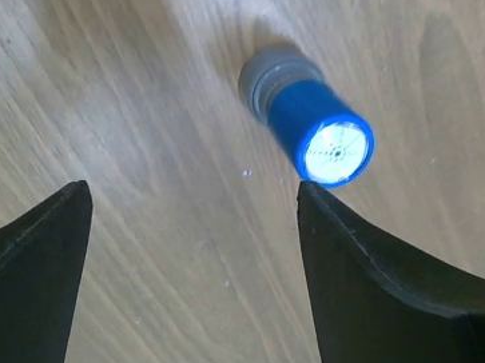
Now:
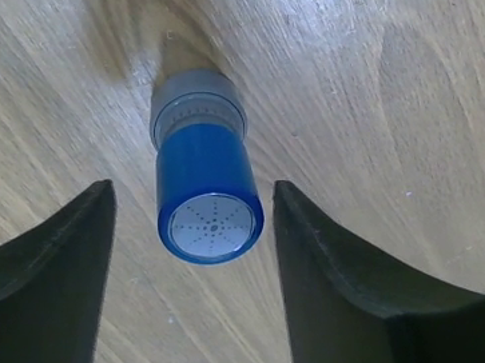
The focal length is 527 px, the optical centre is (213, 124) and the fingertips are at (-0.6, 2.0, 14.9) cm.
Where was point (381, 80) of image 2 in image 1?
[420, 60]
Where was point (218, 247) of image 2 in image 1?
[337, 171]
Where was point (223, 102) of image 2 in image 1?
[309, 68]
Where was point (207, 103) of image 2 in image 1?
[300, 68]
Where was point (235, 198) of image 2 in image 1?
[355, 127]
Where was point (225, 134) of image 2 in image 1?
[322, 86]
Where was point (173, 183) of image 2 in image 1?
[295, 124]
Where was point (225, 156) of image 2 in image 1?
[331, 99]
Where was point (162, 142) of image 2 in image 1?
[268, 100]
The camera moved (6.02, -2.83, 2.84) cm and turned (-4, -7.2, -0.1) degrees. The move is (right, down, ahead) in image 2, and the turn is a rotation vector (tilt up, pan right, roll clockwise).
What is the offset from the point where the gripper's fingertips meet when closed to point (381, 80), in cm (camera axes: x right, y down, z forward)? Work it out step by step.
In image 1: (420, 60)
Lens distortion: small
Corrected for the turn = (420, 60) rotated by (4, 7.2, 0.1) degrees = (504, 18)
Shift in x = 504 - 381 = 123 px
Pixels from centre = 504 - 213 = 291 px
Depth = (focal length * move right - pixels from centre * move ahead) / shift = (527 * 6.02 - 291 * 2.84) / 123 = (3172.54 - 826.44) / 123 = 2346.1 / 123 = 19.1 cm
Right of the camera = (x - centre x) * depth / focal length = (381 - 213) * 19.1 / 527 = 6.1 cm
Down from the camera = (y - centre y) * depth / focal length = (80 - 124) * 19.1 / 527 = -1.6 cm
From the fingertips = (right, down, depth) - fingertips = (6.1, -1.6, 19.1) - (-0.6, 2.0, 14.9) = (6.7, -3.6, 4.2) cm
If I closed now, would that point be between the fingertips? no
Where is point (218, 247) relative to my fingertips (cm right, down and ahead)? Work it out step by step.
In image 1: (337, 171)
Lens distortion: small
Corrected for the turn = (337, 171) rotated by (4, 7.2, 0.1) degrees = (409, 135)
Shift in x = 409 - 218 = 191 px
Pixels from centre = 409 - 213 = 196 px
Depth = (focal length * move right - pixels from centre * move ahead) / shift = (527 * 6.02 - 196 * 2.84) / 191 = (3172.54 - 556.64) / 191 = 2615.9 / 191 = 13.7 cm
Right of the camera = (x - centre x) * depth / focal length = (218 - 213) * 13.7 / 527 = 0.1 cm
Down from the camera = (y - centre y) * depth / focal length = (247 - 124) * 13.7 / 527 = 3.2 cm
From the fingertips = (right, down, depth) - fingertips = (0.1, 3.2, 13.7) - (-0.6, 2.0, 14.9) = (0.7, 1.2, -1.2) cm
If I closed now, would that point be between the fingertips? yes
